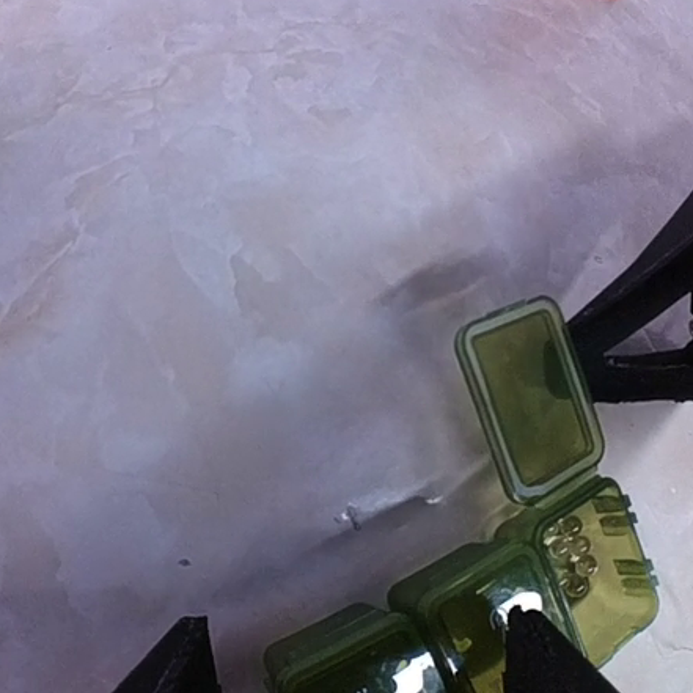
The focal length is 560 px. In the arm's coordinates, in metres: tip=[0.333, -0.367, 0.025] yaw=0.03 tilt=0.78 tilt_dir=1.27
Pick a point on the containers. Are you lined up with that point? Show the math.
Containers: at (469, 634)
Spot straight below the gripper: (359, 641)
Offset right in the image ~ 0.019 m
Offset up in the image ~ 0.000 m
Image right, in the arm's axes = (cos(yaw), sin(yaw)) = (cos(0.03), sin(0.03)) = (1.000, 0.030)
Image up, in the arm's axes = (-sin(yaw), cos(yaw)) = (-0.030, 1.000)
Move = offset right * image right + offset up * image up = 0.019 * (1.000, 0.030) + 0.000 * (-0.030, 1.000) = (0.019, 0.001) m
New position = tip + move = (0.333, -0.367) + (0.019, 0.001) = (0.352, -0.366) m
Length of the move = sqrt(0.019**2 + 0.001**2) = 0.019 m
Lined up (within 0.02 m)? 0.019 < 0.02, so yes
